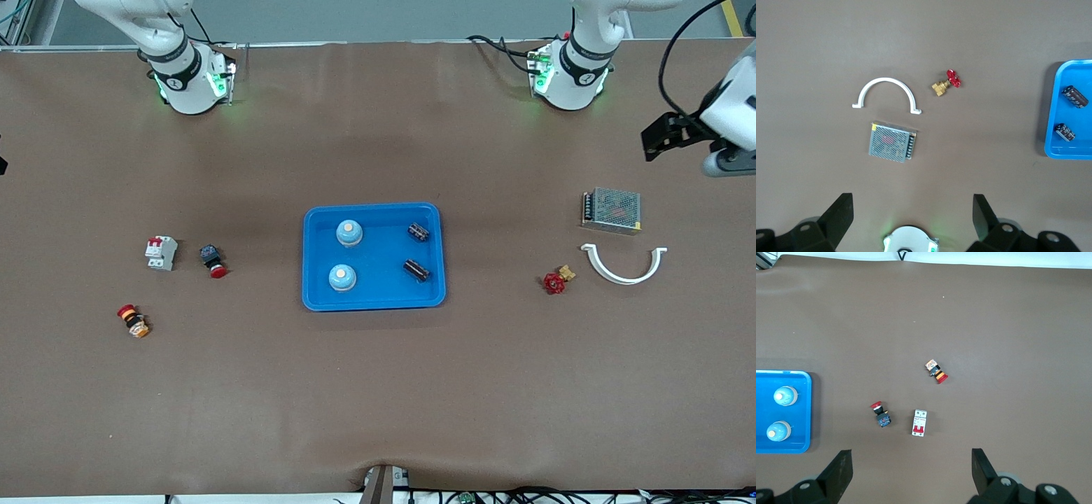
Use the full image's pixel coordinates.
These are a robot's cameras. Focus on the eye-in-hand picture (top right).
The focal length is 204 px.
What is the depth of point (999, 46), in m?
0.528
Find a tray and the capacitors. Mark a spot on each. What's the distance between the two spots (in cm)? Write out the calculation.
Tray: pixel (1081, 117), depth ≈ 55.6 cm
Capacitors: pixel (1075, 96), depth ≈ 51.5 cm
Offset across the image ≈ 7.1 cm
Depth offset = 55.6 - 51.5 = 4.1 cm
Distance = √(offset across the image² + depth offset²) = √(7.1² + 4.1²) = 8.2 cm
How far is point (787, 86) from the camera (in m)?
0.613
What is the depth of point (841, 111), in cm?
61.9
